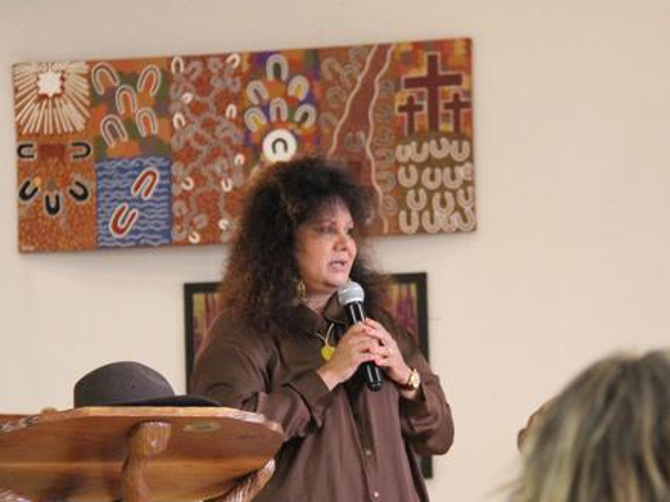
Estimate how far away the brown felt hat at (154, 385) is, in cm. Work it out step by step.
Edge pixels: (72, 405), (217, 404)
Real size ≈ 28.8 cm
Size in pixels = sqrt((217 - 72)^2 + (405 - 404)^2) = 145 px
Focal length ≈ 2480 px
Distance = focal length * real size / size in pixels = 2480 * 28.8 / 145 = 492.6 cm
